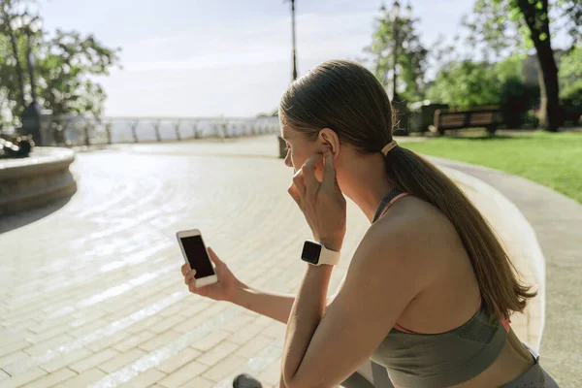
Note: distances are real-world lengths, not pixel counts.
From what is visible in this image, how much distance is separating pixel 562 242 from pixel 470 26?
28.0 metres

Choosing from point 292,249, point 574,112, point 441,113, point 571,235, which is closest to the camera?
point 571,235

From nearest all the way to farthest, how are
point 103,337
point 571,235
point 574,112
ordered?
point 103,337, point 571,235, point 574,112

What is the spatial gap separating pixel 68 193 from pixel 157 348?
281 inches

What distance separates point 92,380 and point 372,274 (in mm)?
2460

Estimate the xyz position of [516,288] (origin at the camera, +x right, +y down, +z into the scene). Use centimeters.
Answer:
(85, 35, 166)

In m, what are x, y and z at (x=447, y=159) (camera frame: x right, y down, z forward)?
(3.91, -0.86, 11.06)

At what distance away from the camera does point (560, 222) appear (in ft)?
15.6

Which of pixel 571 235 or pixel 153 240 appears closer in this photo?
pixel 571 235

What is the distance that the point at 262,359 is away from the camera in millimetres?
3129

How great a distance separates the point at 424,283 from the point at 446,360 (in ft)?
0.94

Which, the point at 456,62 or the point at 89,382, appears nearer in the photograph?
the point at 89,382

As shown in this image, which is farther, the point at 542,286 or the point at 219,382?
the point at 542,286

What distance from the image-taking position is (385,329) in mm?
1312

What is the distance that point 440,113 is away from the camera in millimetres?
19516

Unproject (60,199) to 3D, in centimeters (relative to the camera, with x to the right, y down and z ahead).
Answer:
(-458, 11, 880)

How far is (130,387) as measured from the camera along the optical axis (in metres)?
2.82

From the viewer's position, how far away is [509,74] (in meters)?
48.2

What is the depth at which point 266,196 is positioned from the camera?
8.97 metres

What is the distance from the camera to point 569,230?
4465 millimetres

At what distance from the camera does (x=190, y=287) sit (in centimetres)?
219

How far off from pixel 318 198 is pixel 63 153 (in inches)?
389

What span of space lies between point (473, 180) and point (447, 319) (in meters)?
6.80
